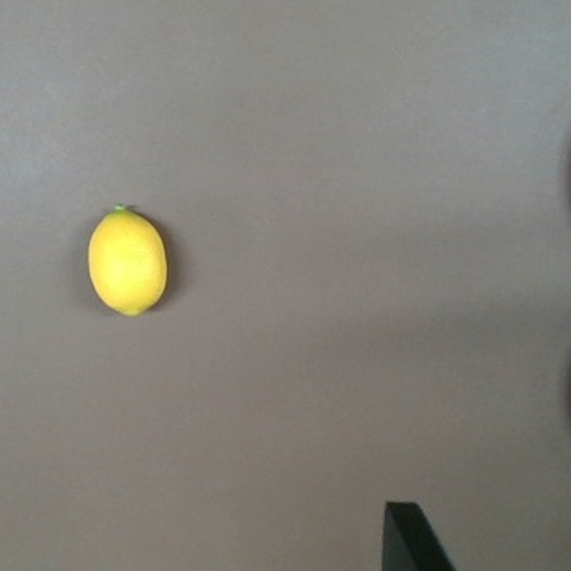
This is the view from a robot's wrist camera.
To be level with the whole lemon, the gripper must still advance 0.37 m.
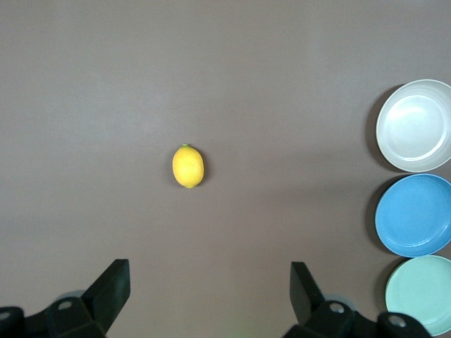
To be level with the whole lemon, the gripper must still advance 0.37 m.
